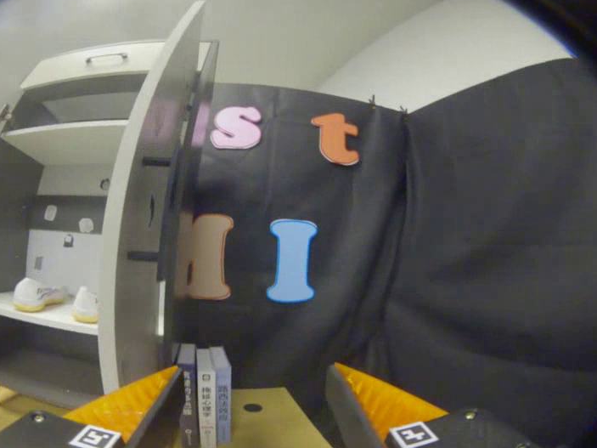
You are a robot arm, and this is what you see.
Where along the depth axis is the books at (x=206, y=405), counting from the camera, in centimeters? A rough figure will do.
40 cm.
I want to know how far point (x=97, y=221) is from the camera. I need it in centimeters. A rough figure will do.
60 cm.
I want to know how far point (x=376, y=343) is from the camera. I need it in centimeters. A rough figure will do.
96 cm.
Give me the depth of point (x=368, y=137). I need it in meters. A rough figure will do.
1.12 m.
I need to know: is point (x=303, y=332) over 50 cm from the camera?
Yes.
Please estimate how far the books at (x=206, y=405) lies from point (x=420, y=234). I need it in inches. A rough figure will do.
36 in.
